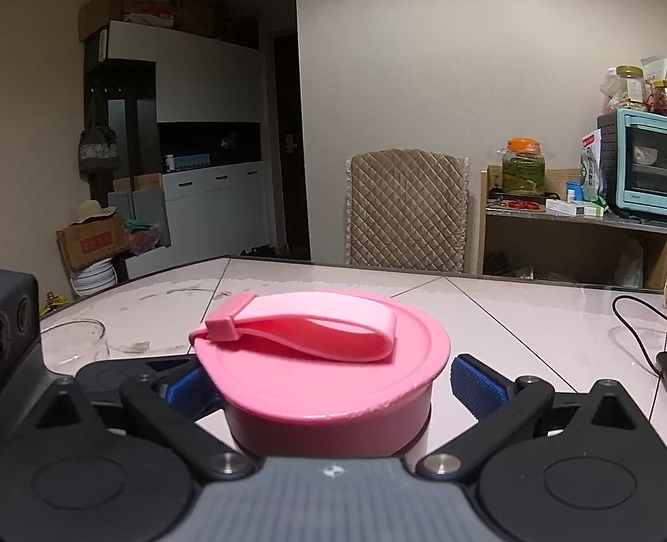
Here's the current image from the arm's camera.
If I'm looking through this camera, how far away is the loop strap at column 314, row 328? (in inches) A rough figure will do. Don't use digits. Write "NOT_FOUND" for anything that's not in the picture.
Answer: Five inches
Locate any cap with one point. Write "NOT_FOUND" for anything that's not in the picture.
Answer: column 333, row 387
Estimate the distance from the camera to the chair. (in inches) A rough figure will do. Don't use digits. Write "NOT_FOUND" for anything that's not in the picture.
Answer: Forty-seven inches
